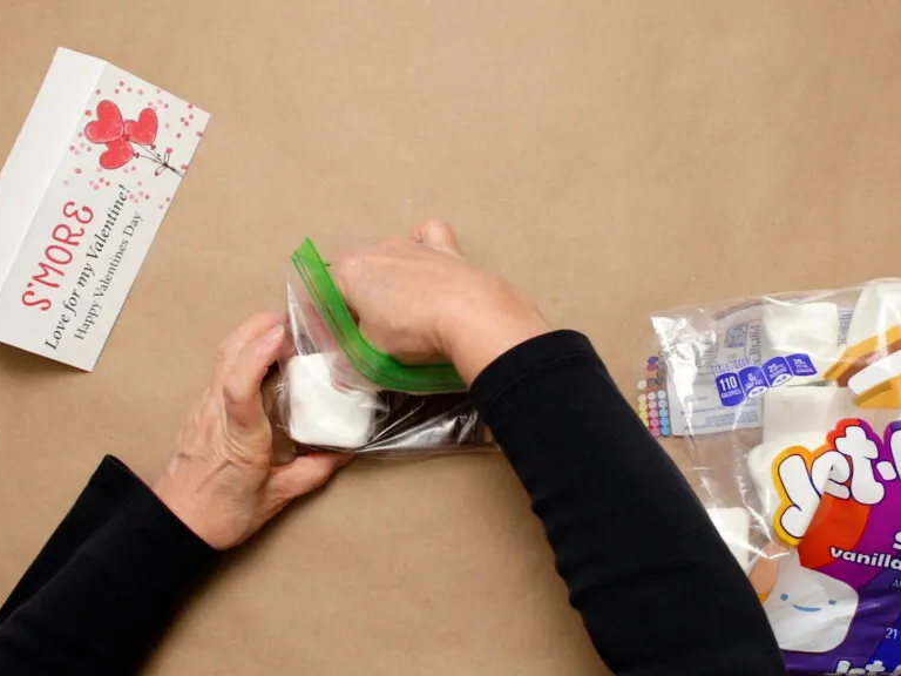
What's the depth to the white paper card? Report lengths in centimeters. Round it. 66
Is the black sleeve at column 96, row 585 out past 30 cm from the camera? Yes.
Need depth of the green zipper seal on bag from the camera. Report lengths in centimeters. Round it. 61
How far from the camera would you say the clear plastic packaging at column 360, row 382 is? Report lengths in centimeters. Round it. 62
